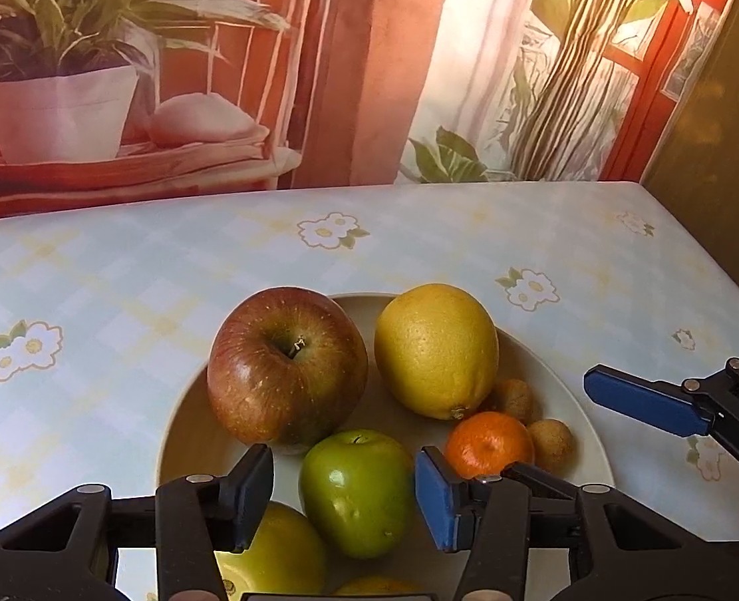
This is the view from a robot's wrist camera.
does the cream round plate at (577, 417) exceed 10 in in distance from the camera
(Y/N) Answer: N
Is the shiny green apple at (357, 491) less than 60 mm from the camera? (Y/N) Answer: N
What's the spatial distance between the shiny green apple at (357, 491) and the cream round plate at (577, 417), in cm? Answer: Around 12.4 cm, point to point.
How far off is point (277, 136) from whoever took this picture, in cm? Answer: Around 42.1 cm.
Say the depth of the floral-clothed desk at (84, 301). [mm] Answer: About 240 mm.
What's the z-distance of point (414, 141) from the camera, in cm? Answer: I'd say 49.2 cm.
